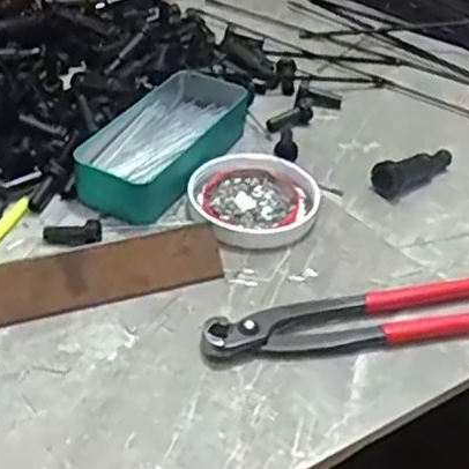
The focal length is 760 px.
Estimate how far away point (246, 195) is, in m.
0.53
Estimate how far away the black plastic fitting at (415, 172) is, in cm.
54.8
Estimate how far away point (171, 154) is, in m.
0.54
